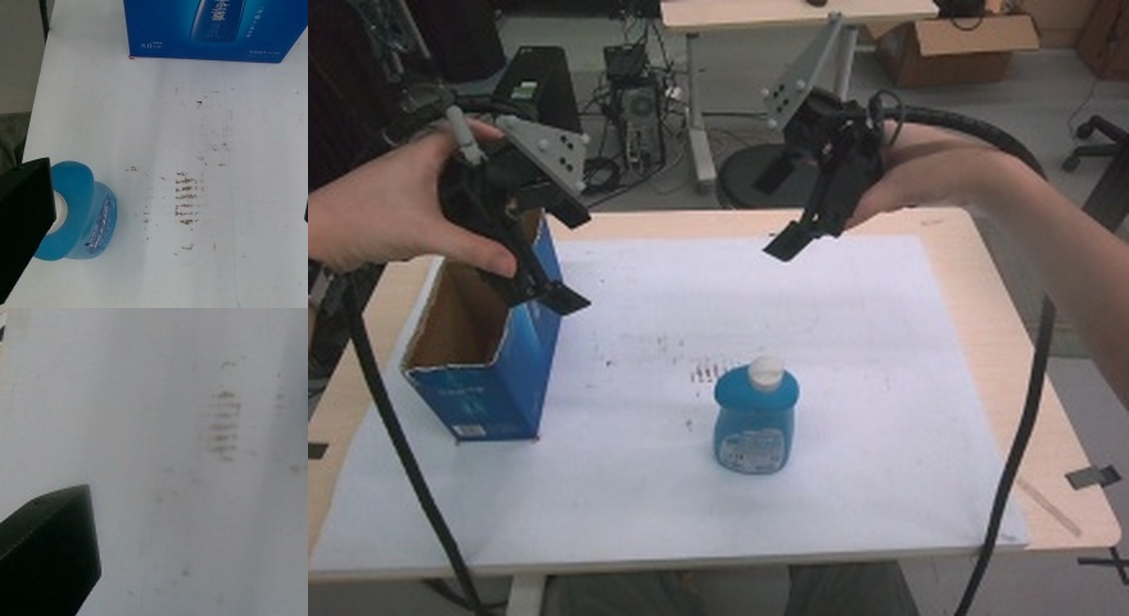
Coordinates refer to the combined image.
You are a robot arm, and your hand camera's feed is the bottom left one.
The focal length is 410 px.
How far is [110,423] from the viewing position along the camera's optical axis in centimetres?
44.7

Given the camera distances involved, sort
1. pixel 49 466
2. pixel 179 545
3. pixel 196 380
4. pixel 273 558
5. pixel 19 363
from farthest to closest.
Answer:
pixel 19 363 > pixel 49 466 > pixel 196 380 > pixel 179 545 > pixel 273 558

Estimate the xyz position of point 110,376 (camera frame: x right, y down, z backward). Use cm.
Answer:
(-4.4, -9.1, -45.9)

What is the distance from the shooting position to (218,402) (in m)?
0.412

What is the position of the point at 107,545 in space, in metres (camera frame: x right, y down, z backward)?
(-0.044, 0.083, -0.418)

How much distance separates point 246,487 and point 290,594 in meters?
0.108

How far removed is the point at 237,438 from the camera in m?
0.397

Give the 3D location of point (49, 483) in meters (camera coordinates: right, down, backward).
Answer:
(-0.105, 0.023, -0.455)

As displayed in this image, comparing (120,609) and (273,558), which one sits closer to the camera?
(273,558)

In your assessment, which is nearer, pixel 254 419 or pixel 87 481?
pixel 254 419

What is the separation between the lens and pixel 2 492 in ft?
1.545

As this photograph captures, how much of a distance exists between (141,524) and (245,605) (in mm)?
128

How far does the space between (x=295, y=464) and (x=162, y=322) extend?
21.2cm

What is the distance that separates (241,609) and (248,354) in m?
0.253

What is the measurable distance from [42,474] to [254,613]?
0.858 ft

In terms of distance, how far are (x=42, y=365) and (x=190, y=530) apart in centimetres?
25.1

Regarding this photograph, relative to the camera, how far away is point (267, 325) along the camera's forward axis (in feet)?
1.354

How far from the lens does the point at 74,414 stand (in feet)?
1.520

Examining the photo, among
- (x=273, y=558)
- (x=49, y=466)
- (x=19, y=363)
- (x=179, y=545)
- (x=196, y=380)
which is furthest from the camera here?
(x=19, y=363)

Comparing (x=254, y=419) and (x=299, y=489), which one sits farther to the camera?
(x=254, y=419)

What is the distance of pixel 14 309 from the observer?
51.9 cm

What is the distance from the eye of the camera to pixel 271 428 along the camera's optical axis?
38.8 cm

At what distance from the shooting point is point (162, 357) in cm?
44.3
